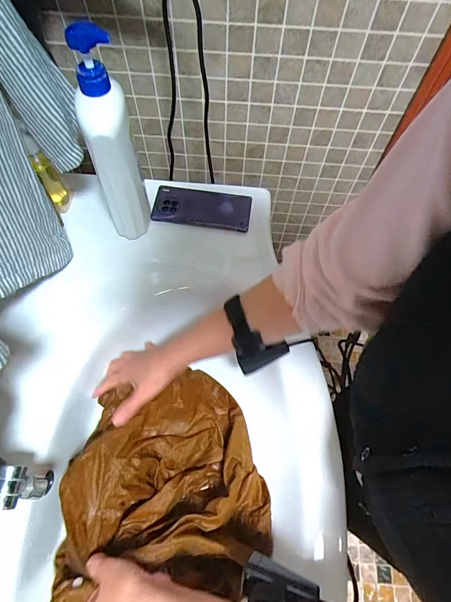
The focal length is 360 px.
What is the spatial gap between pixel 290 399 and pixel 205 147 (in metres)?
0.522

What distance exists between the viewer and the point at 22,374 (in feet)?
1.628

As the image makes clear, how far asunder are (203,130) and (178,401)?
0.510 metres

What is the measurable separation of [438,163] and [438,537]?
23.9 cm

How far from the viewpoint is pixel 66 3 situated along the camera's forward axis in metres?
0.532

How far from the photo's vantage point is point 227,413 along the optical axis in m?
0.571

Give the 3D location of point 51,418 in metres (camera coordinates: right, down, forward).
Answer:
(-0.243, 0.165, 0.497)

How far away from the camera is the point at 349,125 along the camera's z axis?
66.3cm

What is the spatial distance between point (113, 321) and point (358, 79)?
0.571 meters

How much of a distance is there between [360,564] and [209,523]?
1.034 metres

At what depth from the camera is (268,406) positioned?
53.6cm

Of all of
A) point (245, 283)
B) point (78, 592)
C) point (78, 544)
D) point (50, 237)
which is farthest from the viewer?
point (245, 283)

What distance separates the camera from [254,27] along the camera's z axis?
1.736 ft

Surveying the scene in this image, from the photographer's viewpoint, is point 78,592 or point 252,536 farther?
point 252,536

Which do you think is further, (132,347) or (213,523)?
(132,347)

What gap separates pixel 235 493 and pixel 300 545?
95mm

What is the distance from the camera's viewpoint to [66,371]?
1.755ft

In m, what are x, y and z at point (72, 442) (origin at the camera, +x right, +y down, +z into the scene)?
(-0.235, 0.218, 0.546)

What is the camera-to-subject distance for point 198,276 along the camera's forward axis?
1.888ft

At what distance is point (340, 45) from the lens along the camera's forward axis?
0.538 meters

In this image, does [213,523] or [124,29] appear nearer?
[213,523]

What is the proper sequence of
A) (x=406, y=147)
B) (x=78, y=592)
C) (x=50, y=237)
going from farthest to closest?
(x=50, y=237) → (x=78, y=592) → (x=406, y=147)

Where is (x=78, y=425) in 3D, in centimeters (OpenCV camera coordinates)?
(-23.0, 19.4, 55.4)
